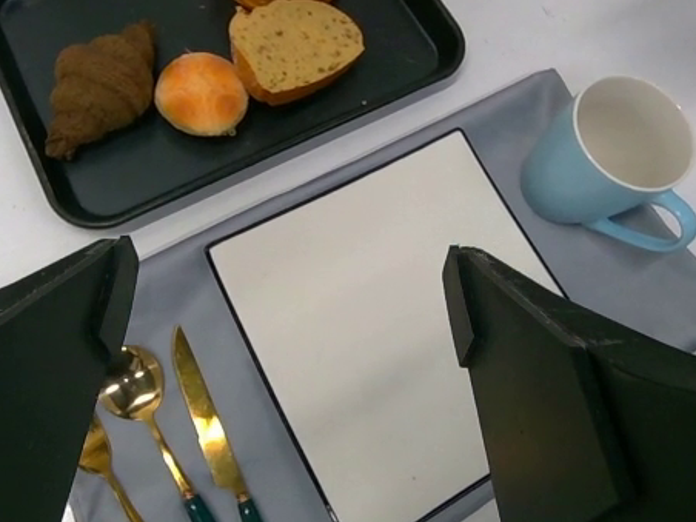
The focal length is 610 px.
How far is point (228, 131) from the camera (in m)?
0.45
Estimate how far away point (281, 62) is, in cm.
43.7
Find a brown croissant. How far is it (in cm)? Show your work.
Pixel: (99, 85)
Endpoints: (53, 90), (153, 90)
Span in pixels = 153 - 53 = 100 px
True span ~ 6.8 cm
Depth = focal length * true span / span in pixels = 610 * 6.8 / 100 = 41.5 cm
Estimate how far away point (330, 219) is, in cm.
42.9
